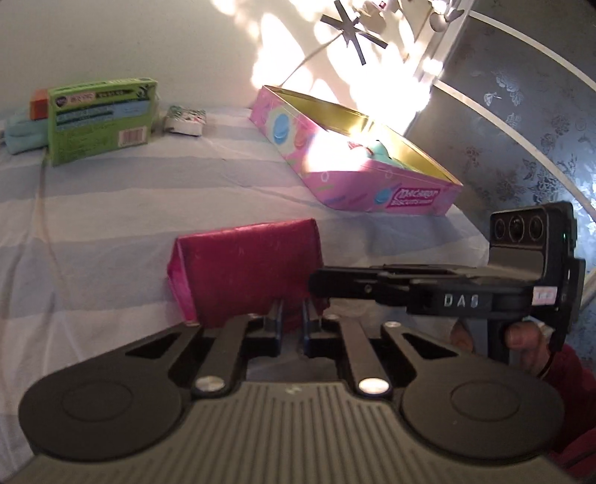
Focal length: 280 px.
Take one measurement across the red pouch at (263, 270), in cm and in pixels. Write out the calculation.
Physical size: about 9.8 cm
Opposite edges: (170, 285), (322, 261)
Apparent size = sqrt((322 - 170)^2 + (285 - 261)^2) = 154 px
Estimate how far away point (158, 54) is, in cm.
36.6
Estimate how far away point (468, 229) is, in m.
0.494
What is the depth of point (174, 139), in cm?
31.8
